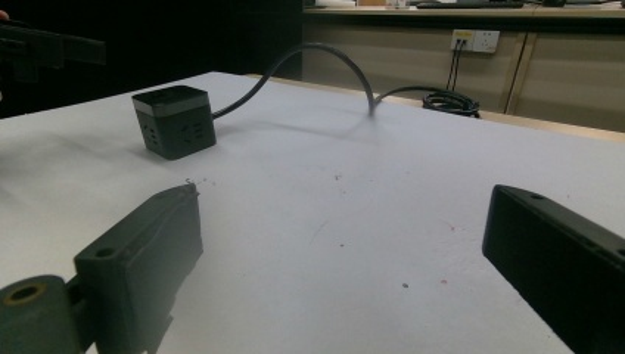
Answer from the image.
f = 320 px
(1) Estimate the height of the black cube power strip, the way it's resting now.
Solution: 5.7 cm
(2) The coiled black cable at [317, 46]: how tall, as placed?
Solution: 8.8 cm
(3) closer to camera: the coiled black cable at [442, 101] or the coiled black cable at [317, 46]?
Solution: the coiled black cable at [317, 46]
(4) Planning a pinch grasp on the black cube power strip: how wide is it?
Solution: 7.1 cm
